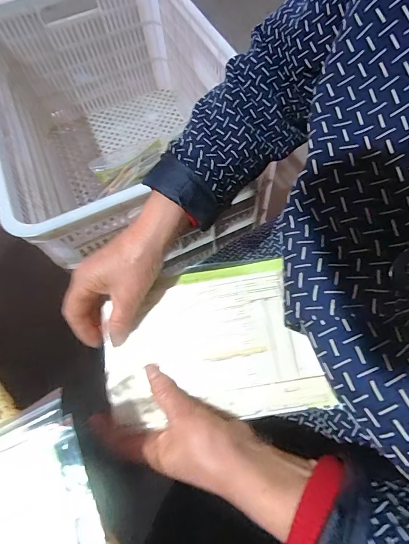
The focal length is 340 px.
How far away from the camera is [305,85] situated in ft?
0.947

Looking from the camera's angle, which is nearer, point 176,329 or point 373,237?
point 373,237

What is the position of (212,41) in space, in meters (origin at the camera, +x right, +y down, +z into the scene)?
(0.014, -0.427, 0.588)

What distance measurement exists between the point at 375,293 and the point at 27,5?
86.2 cm

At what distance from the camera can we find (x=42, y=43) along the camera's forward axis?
2.377 ft

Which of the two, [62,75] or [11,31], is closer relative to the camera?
[11,31]

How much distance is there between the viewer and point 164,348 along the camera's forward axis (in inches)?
13.38

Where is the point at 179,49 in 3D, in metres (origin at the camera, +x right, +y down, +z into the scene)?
(-0.055, -0.506, 0.727)

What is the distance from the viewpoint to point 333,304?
0.171m

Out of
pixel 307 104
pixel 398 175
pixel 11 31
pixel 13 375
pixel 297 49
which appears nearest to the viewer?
pixel 398 175

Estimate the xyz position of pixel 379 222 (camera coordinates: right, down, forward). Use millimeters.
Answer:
(91, -27, 172)

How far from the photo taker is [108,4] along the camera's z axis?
71.6cm

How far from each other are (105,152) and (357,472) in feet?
2.761

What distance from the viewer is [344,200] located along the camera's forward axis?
181 mm

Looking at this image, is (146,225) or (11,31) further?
(11,31)

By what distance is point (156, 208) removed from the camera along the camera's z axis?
0.305m

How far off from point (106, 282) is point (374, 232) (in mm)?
224

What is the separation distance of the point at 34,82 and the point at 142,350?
0.779 metres

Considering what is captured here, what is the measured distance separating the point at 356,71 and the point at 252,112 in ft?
0.429

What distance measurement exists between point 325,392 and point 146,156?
0.492m

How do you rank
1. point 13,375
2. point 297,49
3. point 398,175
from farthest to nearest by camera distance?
point 13,375 > point 297,49 > point 398,175

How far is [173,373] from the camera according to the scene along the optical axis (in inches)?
13.15

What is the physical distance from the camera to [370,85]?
0.601ft
